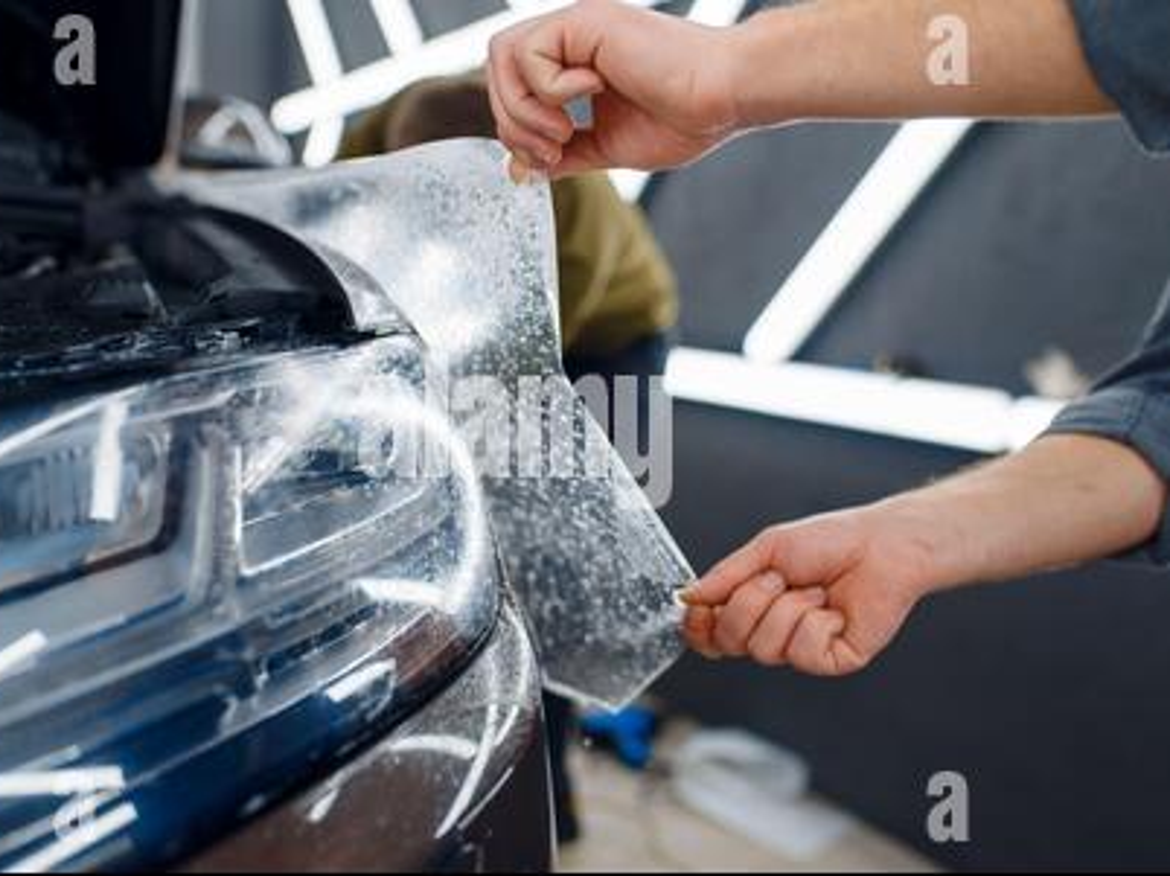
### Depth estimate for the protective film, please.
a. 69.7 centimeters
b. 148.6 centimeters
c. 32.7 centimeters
a

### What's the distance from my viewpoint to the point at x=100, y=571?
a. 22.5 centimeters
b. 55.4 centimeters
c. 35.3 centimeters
b

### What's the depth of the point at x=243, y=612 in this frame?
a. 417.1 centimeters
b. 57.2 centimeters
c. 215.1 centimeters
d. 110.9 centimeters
b

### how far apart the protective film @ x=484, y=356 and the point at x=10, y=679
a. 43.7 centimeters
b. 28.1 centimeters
b

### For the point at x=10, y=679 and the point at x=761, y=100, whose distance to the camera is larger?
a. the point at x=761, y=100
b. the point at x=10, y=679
a

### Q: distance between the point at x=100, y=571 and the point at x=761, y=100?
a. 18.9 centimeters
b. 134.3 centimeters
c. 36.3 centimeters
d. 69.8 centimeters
c

